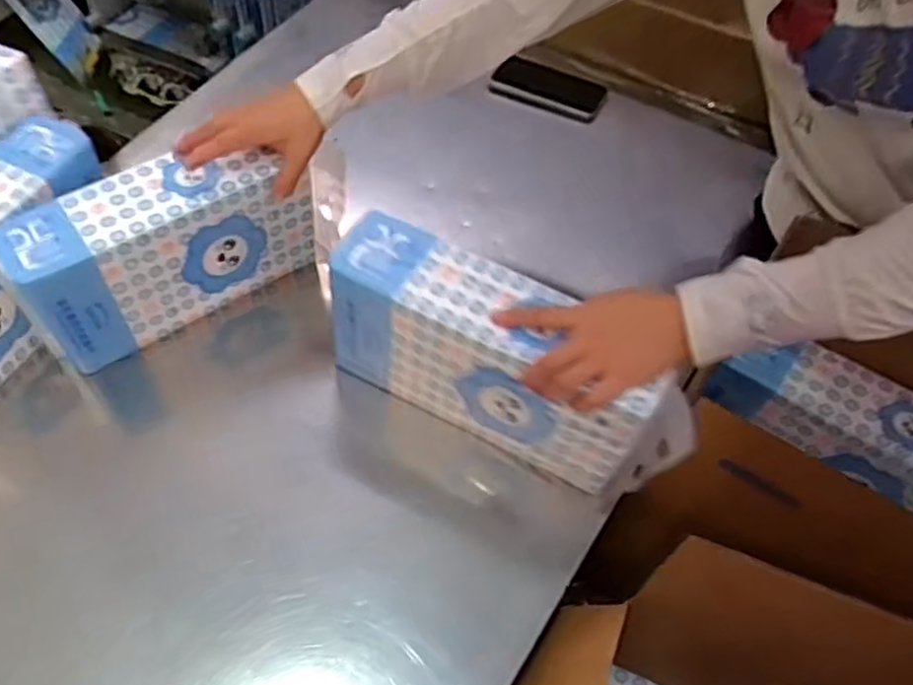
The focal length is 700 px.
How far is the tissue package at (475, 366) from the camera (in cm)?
69.4
